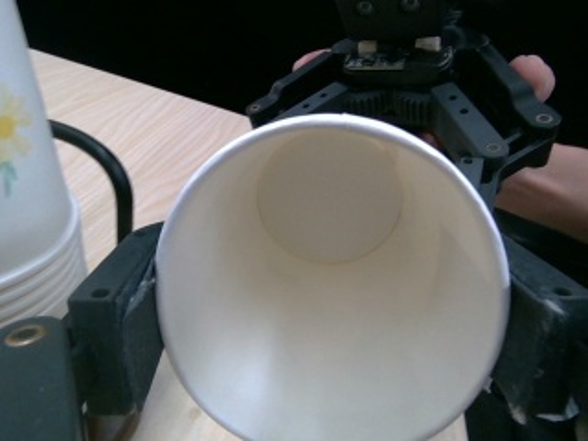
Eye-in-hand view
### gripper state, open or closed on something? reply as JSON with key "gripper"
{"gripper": "closed on something"}

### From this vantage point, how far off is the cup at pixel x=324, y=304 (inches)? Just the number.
4.9

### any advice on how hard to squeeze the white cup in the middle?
Squeeze it lightly, since its thin wall could buckle under too much force.

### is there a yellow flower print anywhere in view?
Yes, there's a yellow flower print at the left edge.

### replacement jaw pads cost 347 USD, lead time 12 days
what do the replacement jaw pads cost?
The replacement jaw pads cost 347 USD.

